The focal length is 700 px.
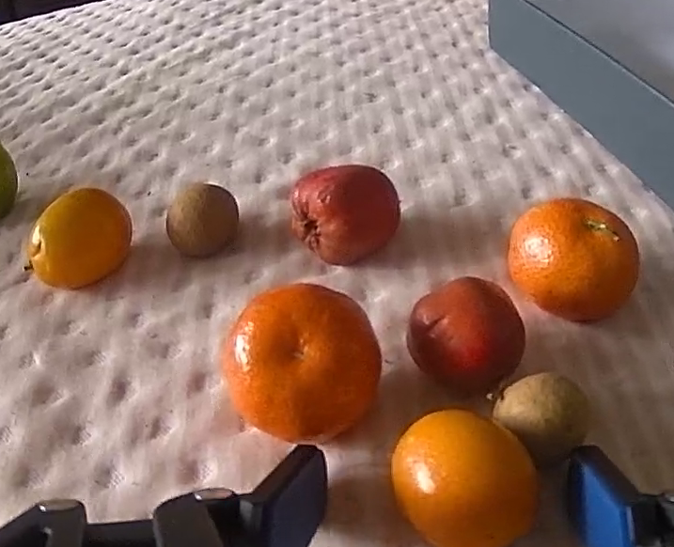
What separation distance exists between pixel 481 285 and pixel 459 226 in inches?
2.66

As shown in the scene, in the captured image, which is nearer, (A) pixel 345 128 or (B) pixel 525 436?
(B) pixel 525 436

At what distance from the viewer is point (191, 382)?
0.20m

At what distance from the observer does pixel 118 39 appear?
17.06 inches

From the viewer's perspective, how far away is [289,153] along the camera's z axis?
297 millimetres

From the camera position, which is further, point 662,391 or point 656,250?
point 656,250

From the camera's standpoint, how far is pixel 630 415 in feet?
0.57

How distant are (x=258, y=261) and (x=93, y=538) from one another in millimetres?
155

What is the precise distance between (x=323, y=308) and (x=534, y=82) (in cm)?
20.8

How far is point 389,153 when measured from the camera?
0.29 meters

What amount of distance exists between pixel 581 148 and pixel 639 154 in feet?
0.11

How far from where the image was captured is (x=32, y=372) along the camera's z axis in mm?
209

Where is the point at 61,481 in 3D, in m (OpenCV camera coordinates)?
(-0.077, 0.056, 0.177)

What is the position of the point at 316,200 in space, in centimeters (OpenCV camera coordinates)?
(-0.7, -2.3, 21.9)

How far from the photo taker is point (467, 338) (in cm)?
17.2

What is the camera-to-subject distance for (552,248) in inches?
7.53

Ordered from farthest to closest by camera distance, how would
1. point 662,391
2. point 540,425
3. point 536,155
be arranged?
point 536,155
point 662,391
point 540,425

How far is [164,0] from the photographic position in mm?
478

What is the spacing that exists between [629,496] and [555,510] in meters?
0.05

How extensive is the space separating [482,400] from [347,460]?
0.131 feet

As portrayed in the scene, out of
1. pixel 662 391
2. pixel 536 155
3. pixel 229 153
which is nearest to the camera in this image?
pixel 662 391

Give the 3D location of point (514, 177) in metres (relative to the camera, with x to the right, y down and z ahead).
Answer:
(0.068, -0.038, 0.265)
